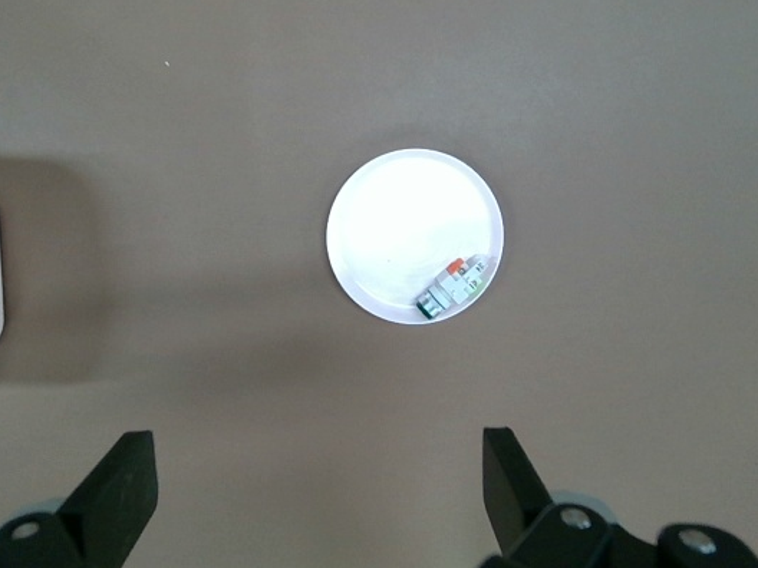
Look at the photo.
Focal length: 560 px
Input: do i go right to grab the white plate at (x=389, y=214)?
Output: Yes.
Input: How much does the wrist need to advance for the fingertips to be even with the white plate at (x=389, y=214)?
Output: 434 millimetres.
